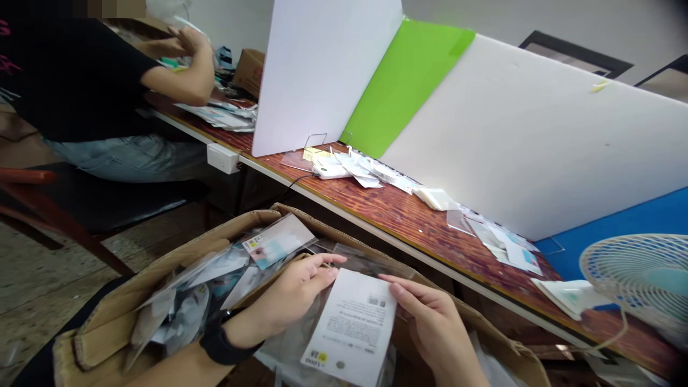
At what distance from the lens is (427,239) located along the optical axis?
465 mm

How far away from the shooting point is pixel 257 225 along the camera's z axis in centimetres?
41.2

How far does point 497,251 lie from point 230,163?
91.5 centimetres

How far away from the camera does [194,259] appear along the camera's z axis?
13.36 inches

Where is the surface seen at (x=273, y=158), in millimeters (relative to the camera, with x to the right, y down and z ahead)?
(-193, -141, 521)

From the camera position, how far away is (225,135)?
523 mm

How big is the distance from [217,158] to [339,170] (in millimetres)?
358

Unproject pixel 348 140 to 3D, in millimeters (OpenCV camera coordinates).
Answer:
(65, -388, 929)

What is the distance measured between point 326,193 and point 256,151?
0.242 m

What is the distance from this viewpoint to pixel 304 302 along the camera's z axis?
0.579 ft

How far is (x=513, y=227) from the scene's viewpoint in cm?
76.2

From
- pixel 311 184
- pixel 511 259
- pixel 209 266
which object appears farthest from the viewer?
pixel 511 259

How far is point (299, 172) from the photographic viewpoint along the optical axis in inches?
20.18

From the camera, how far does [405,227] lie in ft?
1.561

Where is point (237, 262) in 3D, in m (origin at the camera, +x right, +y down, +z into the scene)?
(-0.196, 0.182, 0.333)

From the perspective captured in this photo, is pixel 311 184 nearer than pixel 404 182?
Yes

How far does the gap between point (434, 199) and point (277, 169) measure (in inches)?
23.32

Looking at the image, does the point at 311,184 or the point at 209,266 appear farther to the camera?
the point at 311,184

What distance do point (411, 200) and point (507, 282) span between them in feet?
1.224

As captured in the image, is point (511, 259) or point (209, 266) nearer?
point (209, 266)

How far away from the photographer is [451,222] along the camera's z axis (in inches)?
24.33

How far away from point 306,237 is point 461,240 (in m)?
0.501

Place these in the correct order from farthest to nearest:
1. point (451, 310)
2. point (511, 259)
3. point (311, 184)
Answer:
1. point (511, 259)
2. point (311, 184)
3. point (451, 310)
